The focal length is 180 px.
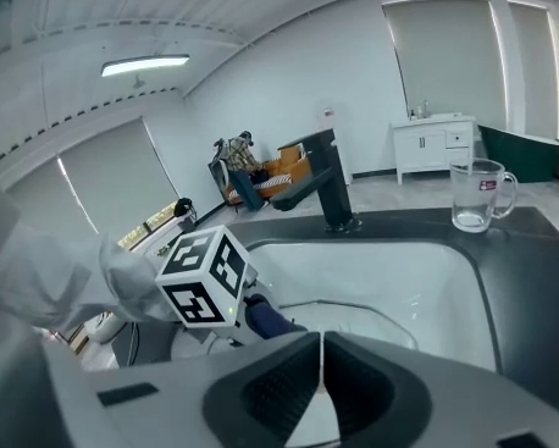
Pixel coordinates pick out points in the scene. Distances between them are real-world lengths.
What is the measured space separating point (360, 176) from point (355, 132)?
2.295ft

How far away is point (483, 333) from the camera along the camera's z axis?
93mm

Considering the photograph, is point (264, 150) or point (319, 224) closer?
point (319, 224)

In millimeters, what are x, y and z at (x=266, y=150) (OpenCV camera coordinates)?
(-266, -1363, 3405)

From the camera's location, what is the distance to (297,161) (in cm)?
301.9

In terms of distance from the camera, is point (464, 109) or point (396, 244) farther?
point (464, 109)

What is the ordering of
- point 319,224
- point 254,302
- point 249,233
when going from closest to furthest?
1. point 254,302
2. point 319,224
3. point 249,233

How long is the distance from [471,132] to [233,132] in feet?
12.584

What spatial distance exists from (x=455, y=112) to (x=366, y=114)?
1.269 m

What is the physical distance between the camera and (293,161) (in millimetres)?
3078

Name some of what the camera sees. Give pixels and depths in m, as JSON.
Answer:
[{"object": "lid", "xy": [354, 313], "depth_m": 0.305}]

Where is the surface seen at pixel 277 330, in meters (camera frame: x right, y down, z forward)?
(-0.007, 0.144, 0.229)

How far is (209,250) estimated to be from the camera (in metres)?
0.177

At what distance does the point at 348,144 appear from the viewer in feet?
8.568

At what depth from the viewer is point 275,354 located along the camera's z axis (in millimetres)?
74

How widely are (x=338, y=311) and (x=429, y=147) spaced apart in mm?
2392

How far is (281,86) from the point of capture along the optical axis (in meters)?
2.646

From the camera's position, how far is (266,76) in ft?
8.753
